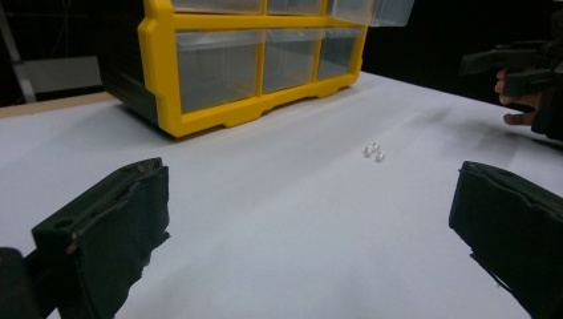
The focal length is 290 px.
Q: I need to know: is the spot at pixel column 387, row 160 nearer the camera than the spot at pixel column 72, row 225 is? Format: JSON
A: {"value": false}
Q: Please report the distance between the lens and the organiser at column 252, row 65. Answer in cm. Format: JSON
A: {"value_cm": 35.3}
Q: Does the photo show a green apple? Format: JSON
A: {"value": false}
